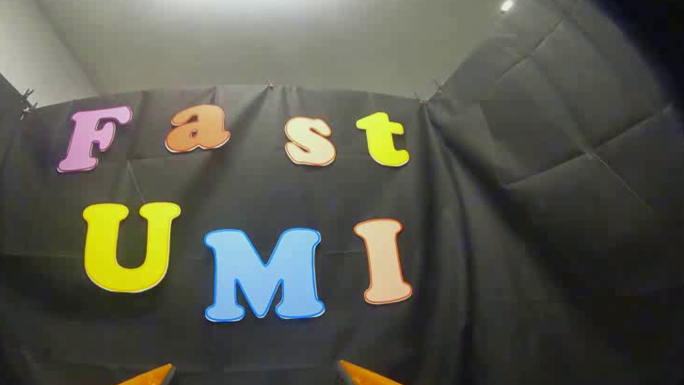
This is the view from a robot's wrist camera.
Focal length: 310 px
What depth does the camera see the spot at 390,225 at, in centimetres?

103.7 centimetres

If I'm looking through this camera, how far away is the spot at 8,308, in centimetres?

48.7 centimetres

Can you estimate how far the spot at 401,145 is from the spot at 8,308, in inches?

64.1 inches

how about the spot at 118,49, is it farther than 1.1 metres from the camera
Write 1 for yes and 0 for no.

1

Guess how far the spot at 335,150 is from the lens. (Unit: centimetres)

113.7 centimetres

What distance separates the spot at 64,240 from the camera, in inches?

27.1 inches

